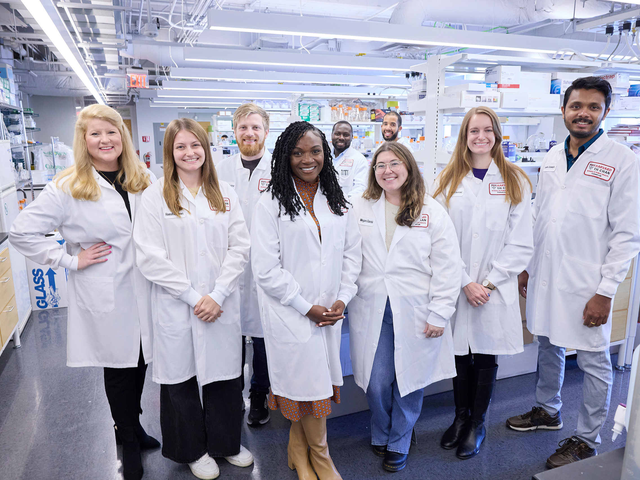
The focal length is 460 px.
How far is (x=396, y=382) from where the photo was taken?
208cm

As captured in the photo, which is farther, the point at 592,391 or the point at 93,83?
the point at 93,83

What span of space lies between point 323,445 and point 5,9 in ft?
23.7

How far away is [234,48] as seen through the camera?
8601mm

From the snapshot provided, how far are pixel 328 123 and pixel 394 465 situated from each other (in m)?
4.97

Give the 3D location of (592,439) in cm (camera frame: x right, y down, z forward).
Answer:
(127, 93, 212)

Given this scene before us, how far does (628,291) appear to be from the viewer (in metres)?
2.94

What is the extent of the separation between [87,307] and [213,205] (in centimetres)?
70

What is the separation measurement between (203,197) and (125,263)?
1.46 ft

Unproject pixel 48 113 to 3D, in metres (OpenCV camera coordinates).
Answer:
(-7.30, -3.42, 12.37)

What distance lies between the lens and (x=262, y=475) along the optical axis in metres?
2.11

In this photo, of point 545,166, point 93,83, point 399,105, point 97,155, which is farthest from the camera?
point 399,105

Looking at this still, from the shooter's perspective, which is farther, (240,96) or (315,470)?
(240,96)

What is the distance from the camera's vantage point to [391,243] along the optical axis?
6.54 feet

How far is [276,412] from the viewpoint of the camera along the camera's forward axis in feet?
8.77

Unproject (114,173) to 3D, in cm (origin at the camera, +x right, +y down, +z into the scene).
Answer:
(-91, -29, 203)

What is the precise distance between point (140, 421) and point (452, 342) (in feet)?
5.85

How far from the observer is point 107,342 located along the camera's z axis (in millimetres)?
1995

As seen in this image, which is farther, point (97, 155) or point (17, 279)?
point (17, 279)

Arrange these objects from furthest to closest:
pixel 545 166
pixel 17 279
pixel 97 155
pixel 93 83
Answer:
pixel 93 83 → pixel 17 279 → pixel 545 166 → pixel 97 155

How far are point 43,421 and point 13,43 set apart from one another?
7563 millimetres

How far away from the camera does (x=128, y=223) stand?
6.46 ft

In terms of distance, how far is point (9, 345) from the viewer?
141 inches
